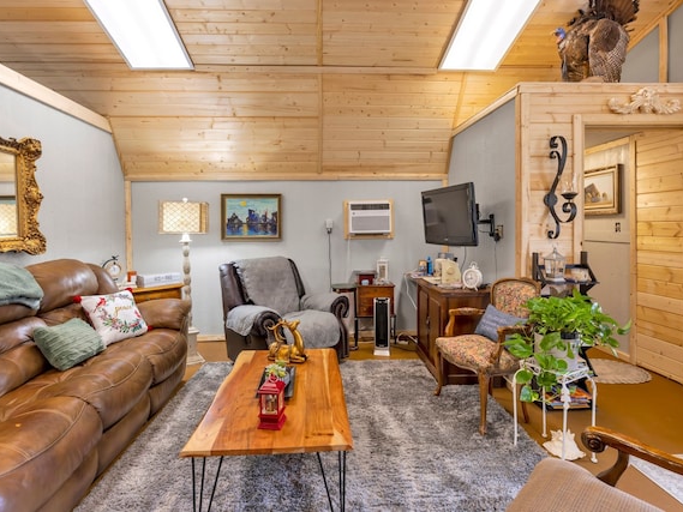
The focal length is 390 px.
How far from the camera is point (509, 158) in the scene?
10.3 feet

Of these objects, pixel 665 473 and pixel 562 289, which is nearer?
pixel 665 473

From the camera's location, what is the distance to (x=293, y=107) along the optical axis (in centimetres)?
395

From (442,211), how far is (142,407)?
2.89 metres

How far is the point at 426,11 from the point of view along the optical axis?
307cm

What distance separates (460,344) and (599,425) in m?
1.03

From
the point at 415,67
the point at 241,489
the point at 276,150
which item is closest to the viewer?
the point at 241,489

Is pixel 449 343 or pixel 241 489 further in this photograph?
pixel 449 343

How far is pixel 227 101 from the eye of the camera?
3.87 meters

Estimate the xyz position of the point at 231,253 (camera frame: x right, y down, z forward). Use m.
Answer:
(-1.30, -0.03, 4.60)

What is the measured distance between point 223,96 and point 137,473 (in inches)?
127

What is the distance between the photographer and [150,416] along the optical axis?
102 inches

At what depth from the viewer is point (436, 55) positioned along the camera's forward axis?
3.50 meters

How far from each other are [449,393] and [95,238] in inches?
141

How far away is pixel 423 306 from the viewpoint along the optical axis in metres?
3.88

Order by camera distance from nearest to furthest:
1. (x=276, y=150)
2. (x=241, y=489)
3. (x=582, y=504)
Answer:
(x=582, y=504) < (x=241, y=489) < (x=276, y=150)

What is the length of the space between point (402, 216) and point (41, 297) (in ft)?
11.5

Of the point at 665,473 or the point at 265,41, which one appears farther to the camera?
the point at 265,41

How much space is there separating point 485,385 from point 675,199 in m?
2.43

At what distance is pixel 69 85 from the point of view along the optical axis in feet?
11.9

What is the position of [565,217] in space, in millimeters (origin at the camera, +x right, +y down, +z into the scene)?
(1687, -288, 2945)

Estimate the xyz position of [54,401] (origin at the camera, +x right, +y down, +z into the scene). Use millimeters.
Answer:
(-1297, 657, 1774)

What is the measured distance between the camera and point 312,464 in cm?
211
